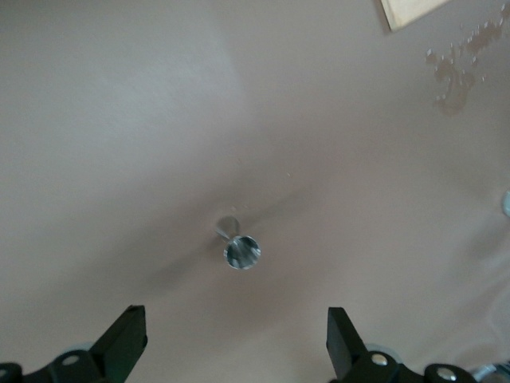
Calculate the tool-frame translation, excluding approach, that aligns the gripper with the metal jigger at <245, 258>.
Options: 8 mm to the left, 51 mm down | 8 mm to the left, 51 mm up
8 mm to the left, 51 mm down
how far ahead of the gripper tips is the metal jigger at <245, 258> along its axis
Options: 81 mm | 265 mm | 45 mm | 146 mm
265 mm
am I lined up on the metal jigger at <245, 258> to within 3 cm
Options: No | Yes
No
